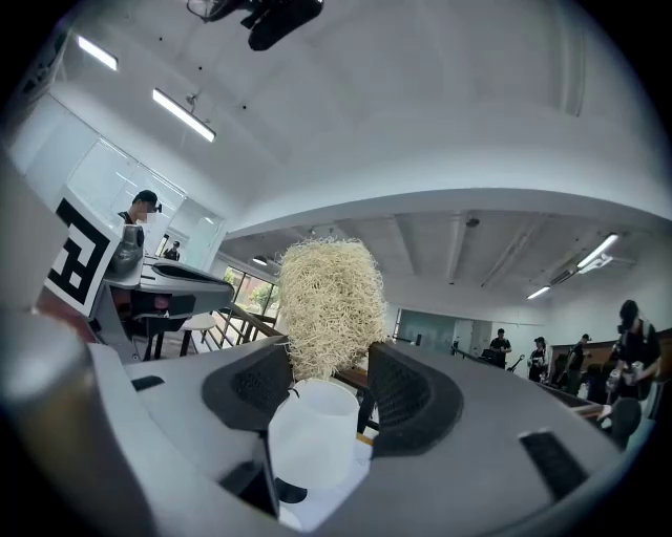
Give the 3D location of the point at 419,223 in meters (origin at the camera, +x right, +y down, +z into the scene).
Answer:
(1.536, -0.759, 2.645)

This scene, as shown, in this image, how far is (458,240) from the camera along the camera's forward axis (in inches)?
99.30

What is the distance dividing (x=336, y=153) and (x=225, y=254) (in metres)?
4.212

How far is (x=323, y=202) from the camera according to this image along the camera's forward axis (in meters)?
1.292

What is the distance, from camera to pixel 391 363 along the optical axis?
0.067 meters

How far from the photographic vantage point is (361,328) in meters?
0.091

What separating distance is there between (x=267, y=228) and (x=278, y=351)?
7.108 feet

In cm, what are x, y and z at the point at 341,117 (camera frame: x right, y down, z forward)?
(7.7, -169.9, 143.4)

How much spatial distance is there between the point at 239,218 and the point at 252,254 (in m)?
2.255

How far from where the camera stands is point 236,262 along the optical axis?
4.357m

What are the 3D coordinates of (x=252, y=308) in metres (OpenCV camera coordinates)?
(-2.750, 1.449, 4.854)

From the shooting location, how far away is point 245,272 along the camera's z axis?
464.9cm

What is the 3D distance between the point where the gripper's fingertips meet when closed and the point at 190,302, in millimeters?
125

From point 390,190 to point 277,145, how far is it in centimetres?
202.9

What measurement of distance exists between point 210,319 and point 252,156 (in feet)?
8.312

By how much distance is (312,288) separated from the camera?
0.096m

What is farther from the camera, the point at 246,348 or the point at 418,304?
the point at 418,304

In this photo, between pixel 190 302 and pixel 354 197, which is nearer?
pixel 190 302

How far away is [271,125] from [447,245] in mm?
3689

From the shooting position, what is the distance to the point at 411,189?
86.7 cm

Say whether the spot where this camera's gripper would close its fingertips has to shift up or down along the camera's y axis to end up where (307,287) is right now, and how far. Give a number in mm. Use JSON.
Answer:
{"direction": "up", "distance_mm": 39}

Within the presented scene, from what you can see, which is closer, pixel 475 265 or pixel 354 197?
pixel 354 197

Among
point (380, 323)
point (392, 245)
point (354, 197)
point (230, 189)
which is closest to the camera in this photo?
point (380, 323)

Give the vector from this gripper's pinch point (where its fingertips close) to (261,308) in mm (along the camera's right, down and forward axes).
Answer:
(-2466, 1419, 4897)

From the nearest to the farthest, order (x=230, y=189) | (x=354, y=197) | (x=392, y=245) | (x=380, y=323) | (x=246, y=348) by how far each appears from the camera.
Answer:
(x=246, y=348) < (x=380, y=323) < (x=354, y=197) < (x=230, y=189) < (x=392, y=245)

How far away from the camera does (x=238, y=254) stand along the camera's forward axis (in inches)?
170.84

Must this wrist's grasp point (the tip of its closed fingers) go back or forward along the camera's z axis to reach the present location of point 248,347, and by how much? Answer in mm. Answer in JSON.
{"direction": "back", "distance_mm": 39}
